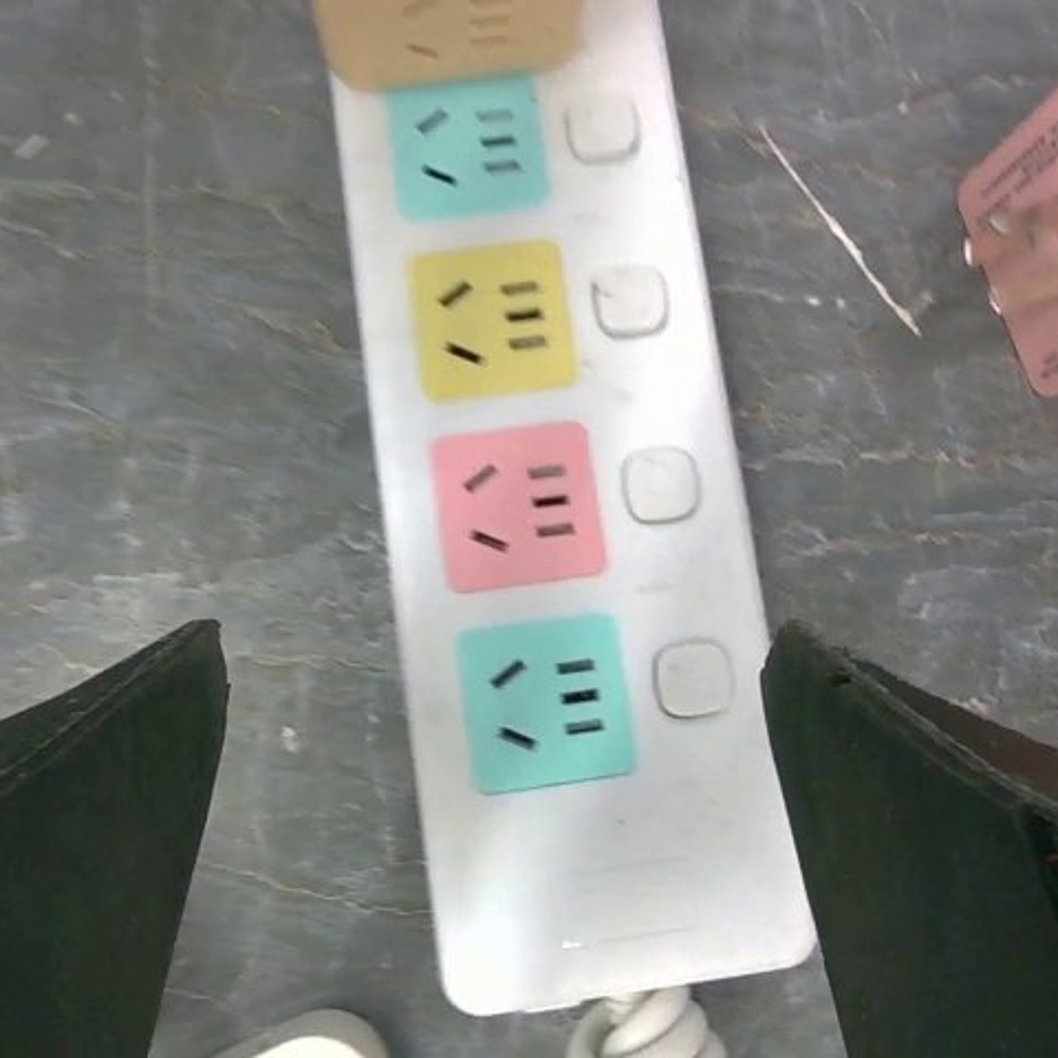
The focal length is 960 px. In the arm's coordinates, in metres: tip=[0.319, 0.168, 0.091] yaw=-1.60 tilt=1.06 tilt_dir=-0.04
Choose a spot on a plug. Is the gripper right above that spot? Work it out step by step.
Plug: at (441, 49)
Going straight down, the gripper lands at: (490, 653)
Offset right in the image ≈ -0.011 m
Offset up in the image ≈ 0.130 m
Image right, in the arm's axes = (cos(yaw), sin(yaw)) = (cos(-1.60), sin(-1.60)) = (-0.029, -1.000)
Image up, in the arm's axes = (-sin(yaw), cos(yaw)) = (1.000, -0.029)
Move = offset right * image right + offset up * image up = -0.011 * (-0.029, -1.000) + 0.130 * (1.000, -0.029) = (0.130, 0.007) m
Target = tip + move = (0.319, 0.168) + (0.130, 0.007) = (0.449, 0.175) m
Length of the move = sqrt(0.130^2 + 0.007^2) = 0.130 m
Lined up (within 0.02 m)? 0.130 >= 0.02, so no
